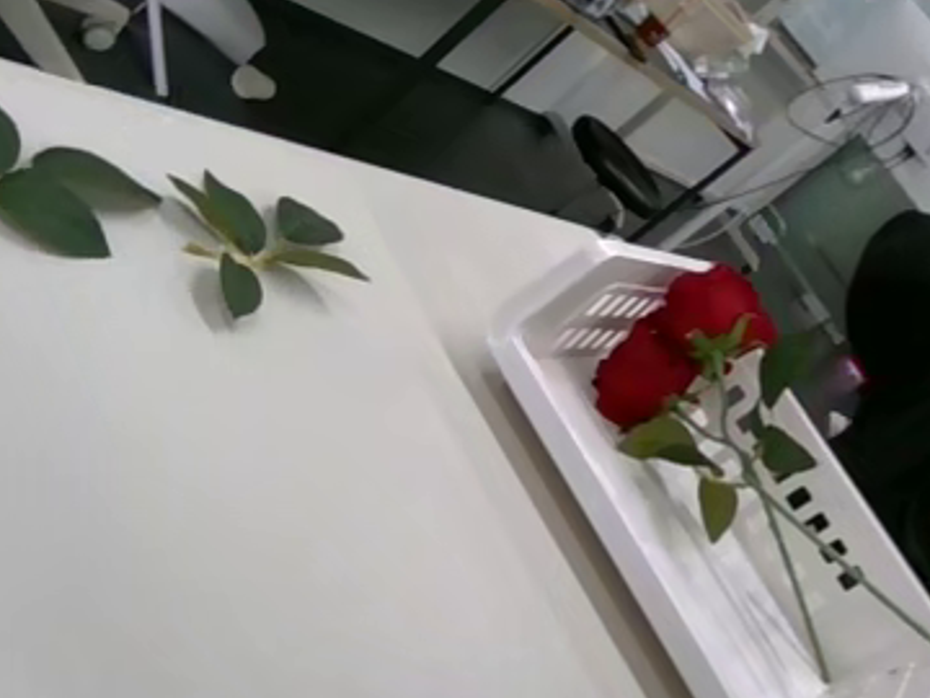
If this photo were printed on thin paper and held up to a light, would the flower at (641, 376) look to the left or right of the broad green leaf at (40, 208) when seen from the front? Right
Reading the image from left to right, which do you come to first, the flower at (641, 376) or the broad green leaf at (40, 208)? The broad green leaf
Would the camera flash's light be stronger by the time it reached the flower at (641, 376) than at the broad green leaf at (40, 208)? No
Moving straight from the camera at a steady speed, which of the flower at (641, 376) or the broad green leaf at (40, 208) would be reached sooner? The broad green leaf
